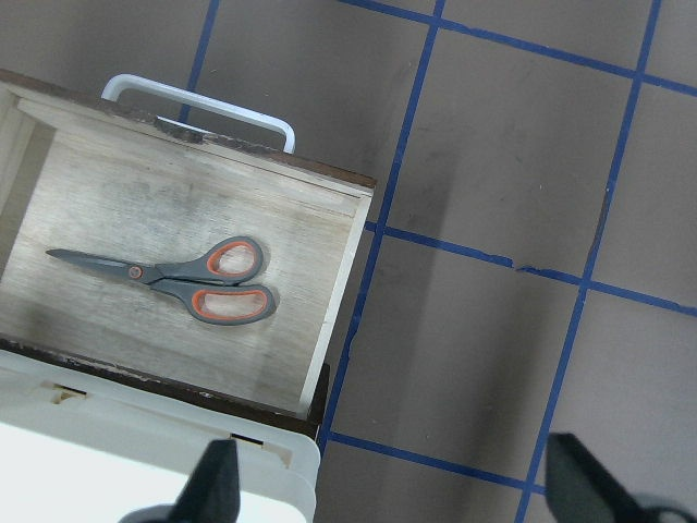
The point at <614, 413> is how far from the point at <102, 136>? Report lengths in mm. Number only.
597

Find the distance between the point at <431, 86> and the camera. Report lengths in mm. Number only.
559

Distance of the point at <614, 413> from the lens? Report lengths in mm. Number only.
564

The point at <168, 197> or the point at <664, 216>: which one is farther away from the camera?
point at <664, 216>

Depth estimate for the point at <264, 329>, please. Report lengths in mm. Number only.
445

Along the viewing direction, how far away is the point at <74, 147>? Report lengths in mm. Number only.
449

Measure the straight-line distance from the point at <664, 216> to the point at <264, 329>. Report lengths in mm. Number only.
458

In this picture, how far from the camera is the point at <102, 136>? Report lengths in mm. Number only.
437

